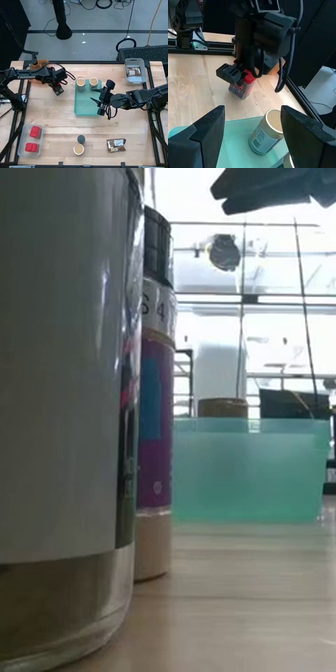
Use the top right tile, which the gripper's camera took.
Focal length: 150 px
range to the jar at (241, 89):
44 cm
